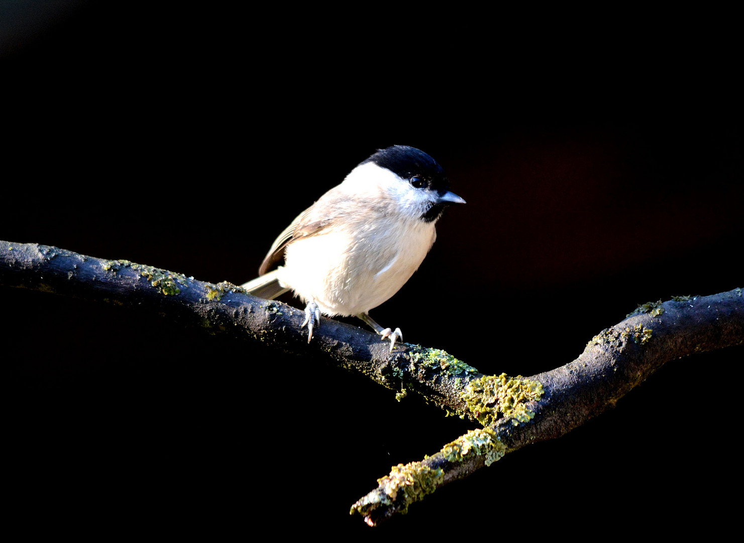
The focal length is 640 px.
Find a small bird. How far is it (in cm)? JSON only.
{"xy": [360, 239], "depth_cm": 20.4}
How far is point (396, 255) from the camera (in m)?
0.205
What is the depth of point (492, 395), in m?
0.165
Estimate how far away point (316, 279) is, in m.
0.212
